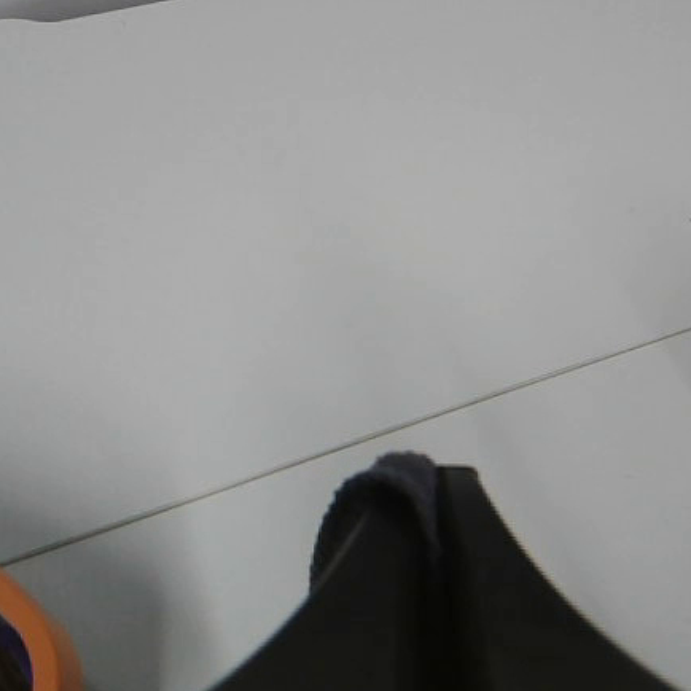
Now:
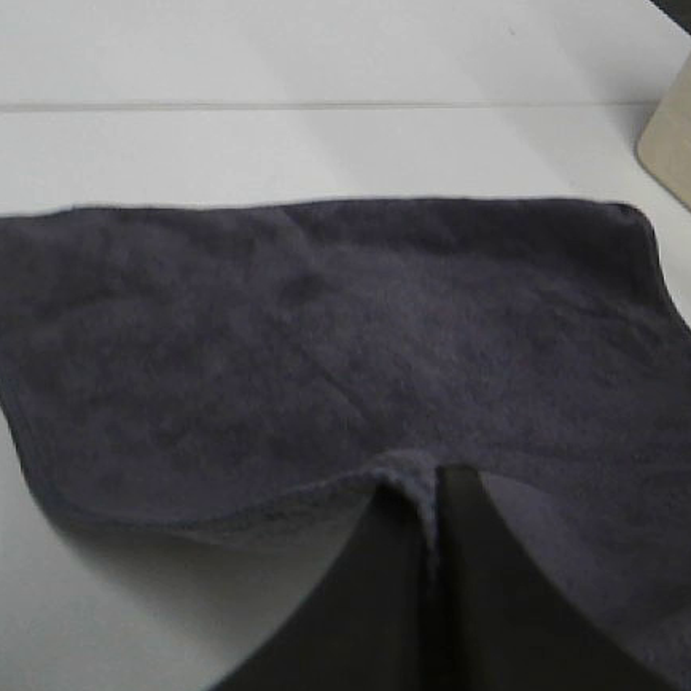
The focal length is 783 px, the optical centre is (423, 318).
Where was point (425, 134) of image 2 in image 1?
[584, 401]
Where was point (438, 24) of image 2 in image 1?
[614, 240]
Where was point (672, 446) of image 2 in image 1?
out of view
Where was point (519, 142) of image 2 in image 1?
[680, 384]
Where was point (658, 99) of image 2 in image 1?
out of view
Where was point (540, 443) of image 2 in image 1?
out of view
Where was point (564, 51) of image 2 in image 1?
out of view
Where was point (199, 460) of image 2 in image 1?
out of view
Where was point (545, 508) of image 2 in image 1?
out of view
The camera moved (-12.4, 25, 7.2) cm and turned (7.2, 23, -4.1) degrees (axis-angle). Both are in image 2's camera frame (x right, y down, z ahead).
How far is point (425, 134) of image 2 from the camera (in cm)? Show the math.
Match in image 1: (584, 401)
Lens distortion: small
Without the rotation = (584, 401) rotated by (-7.2, -23, 4.1) degrees = (255, 504)
Shift in y = 504 - 134 = 370 px
Pixels from centre = 504 - 318 = 186 px
Depth = (focal length · move down - pixels from centre · move ahead) / shift = (783 · 25 - 186 · 7.2) / 370 = (19575 - 1339.2) / 370 = 18235.8 / 370 = 49.3 cm
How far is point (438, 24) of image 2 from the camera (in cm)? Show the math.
Match in image 1: (614, 240)
Lens distortion: small
Without the rotation = (614, 240) rotated by (-7.2, -23, 4.1) degrees = (296, 343)
Shift in y = 343 - 24 = 319 px
Pixels from centre = 343 - 318 = 25 px
Depth = (focal length · move down - pixels from centre · move ahead) / shift = (783 · 25 - 25 · 7.2) / 319 = (19575 - 180) / 319 = 19395 / 319 = 60.8 cm
